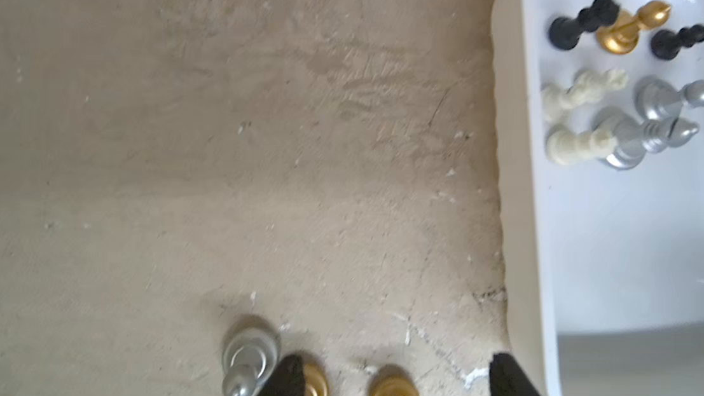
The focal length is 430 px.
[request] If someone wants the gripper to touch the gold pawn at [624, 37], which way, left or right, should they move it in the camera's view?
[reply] Right.
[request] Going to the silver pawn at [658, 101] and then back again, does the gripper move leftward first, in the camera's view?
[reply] No.
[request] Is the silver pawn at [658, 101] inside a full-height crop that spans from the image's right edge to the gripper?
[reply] Yes.
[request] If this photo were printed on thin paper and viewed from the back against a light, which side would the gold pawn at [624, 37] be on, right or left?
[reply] Left.
